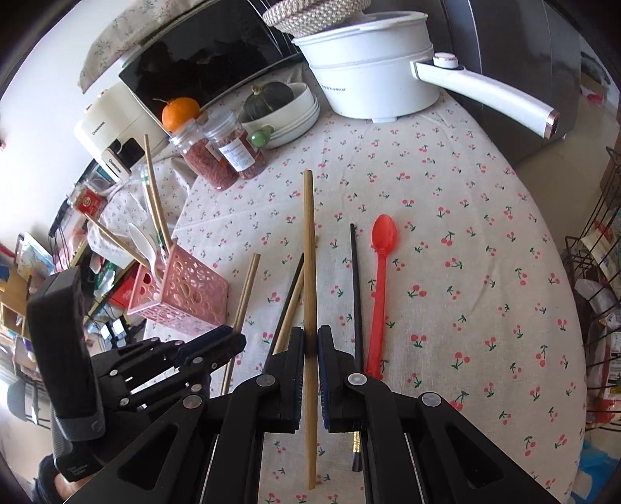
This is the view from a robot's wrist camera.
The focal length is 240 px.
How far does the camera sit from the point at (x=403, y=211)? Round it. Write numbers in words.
twenty-five centimetres
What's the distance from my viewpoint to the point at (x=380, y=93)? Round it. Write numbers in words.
twenty-seven centimetres
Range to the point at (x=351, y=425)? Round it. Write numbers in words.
seven centimetres
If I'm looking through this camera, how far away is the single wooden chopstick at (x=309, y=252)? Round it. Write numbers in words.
fourteen centimetres
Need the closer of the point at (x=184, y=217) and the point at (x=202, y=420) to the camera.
the point at (x=202, y=420)
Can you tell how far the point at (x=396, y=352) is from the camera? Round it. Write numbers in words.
nineteen centimetres
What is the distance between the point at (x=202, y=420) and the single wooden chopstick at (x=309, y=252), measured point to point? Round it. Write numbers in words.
ten centimetres
